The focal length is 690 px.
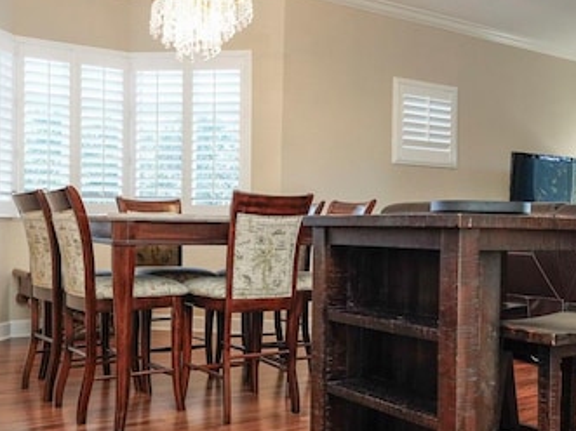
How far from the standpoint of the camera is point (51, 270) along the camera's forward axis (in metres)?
3.31

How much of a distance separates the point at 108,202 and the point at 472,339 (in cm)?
424

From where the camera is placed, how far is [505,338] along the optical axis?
1.71 meters

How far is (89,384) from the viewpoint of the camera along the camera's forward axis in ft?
9.46

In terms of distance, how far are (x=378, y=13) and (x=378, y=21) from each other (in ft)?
0.23

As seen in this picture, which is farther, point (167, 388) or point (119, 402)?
point (167, 388)

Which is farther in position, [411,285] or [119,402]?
[119,402]

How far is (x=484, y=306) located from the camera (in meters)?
1.68

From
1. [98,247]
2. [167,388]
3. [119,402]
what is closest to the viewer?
[119,402]

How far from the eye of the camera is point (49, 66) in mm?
5271

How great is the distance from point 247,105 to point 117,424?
3.18m

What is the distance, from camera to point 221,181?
5473 millimetres

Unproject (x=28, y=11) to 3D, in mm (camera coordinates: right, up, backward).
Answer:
(-1872, 1483, -5231)

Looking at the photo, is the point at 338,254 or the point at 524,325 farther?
the point at 338,254

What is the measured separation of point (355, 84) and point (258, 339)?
9.60 ft

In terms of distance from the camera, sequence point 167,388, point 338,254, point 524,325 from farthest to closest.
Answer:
point 167,388
point 338,254
point 524,325

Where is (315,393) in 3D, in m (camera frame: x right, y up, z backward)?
(0.09, -0.54, -2.08)

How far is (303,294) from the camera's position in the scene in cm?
341

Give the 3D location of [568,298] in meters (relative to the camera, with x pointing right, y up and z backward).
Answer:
(1.54, -0.45, -3.65)

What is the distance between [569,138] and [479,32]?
168 centimetres

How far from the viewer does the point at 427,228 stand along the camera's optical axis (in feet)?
5.49

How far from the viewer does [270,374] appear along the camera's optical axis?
3.86 metres

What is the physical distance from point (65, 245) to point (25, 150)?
92.1 inches
